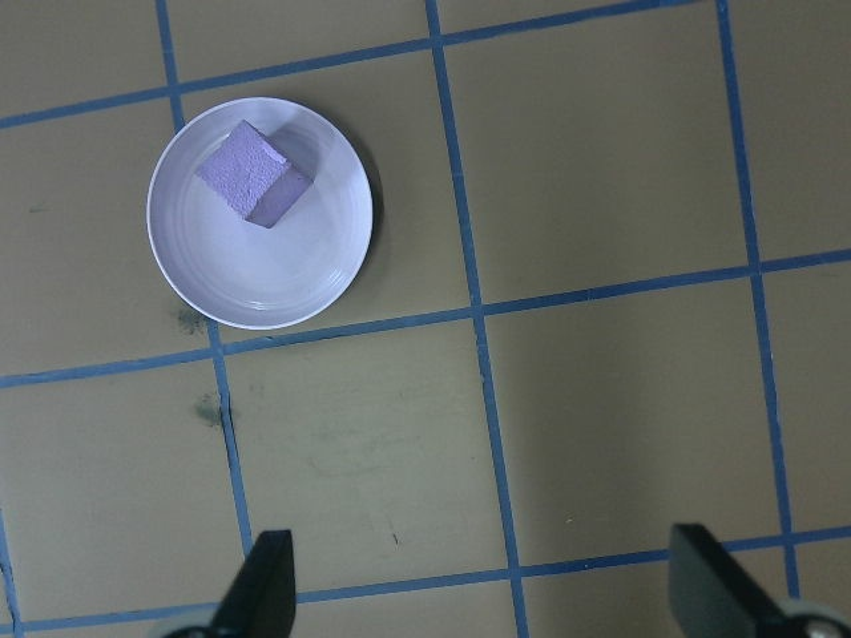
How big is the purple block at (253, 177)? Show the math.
Physical size: about 7.5 cm
Edges: (221, 146), (287, 209)
Size in the image = sqrt((287 - 221)^2 + (209 - 146)^2) = 91 px
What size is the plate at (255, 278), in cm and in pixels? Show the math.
Physical size: about 19.8 cm
Edges: (259, 97), (259, 328)
Size in the image = 328 - 97 = 231 px
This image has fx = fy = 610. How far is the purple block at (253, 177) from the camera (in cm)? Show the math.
Distance from the camera = focal length * physical size / size in the image = 610 * 7.5 / 91 = 50.3 cm
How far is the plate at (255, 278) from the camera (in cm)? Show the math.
Distance from the camera = focal length * physical size / size in the image = 610 * 19.8 / 231 = 52.3 cm
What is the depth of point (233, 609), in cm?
11.1
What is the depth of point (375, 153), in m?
0.543
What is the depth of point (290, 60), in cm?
54.4
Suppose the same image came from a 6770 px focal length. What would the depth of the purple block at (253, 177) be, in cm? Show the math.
Distance from the camera = focal length * physical size / size in the image = 6770 * 7.5 / 91 = 558.0 cm
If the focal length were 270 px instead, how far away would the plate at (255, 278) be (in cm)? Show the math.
Distance from the camera = focal length * physical size / size in the image = 270 * 19.8 / 231 = 23.1 cm
